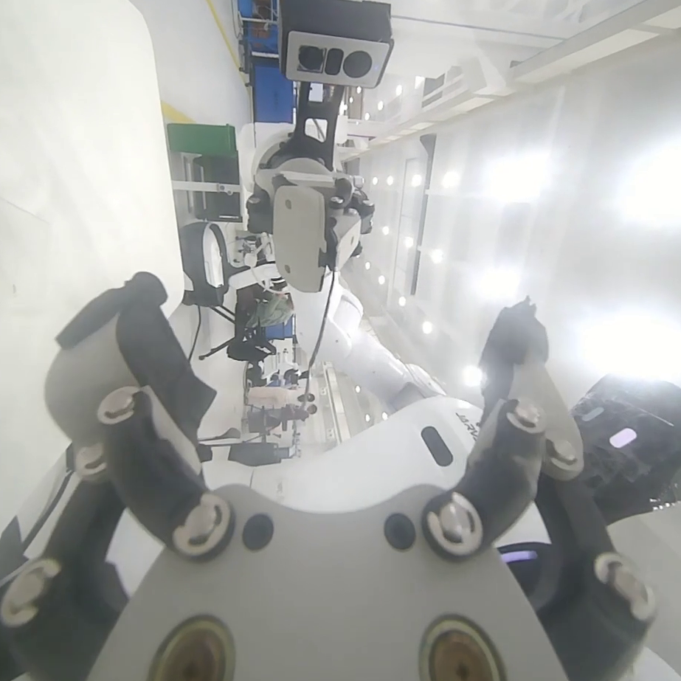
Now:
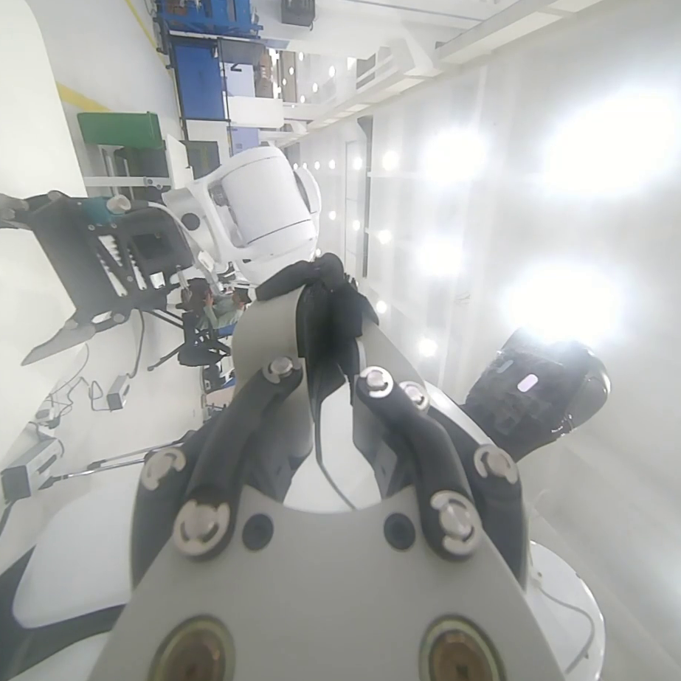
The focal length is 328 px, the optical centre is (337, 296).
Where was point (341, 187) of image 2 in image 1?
[397, 203]
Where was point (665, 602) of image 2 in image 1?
out of view
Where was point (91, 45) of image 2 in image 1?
[183, 64]
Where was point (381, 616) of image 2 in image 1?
on the gripper
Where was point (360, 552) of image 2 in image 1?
on the gripper
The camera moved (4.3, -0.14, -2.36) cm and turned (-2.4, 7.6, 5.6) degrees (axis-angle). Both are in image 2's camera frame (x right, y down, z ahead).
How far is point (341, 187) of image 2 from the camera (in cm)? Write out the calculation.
In image 1: (397, 203)
Lens distortion: small
With the camera's turn undone = (397, 203) rotated by (2.4, -7.6, -5.6) degrees = (343, 186)
Shift in x = 343 - 341 = 2 px, too small to triangulate
Depth ≈ 670.7 cm
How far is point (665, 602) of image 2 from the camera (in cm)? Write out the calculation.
In image 1: out of view, so can't triangulate
Depth ≈ 255.0 cm
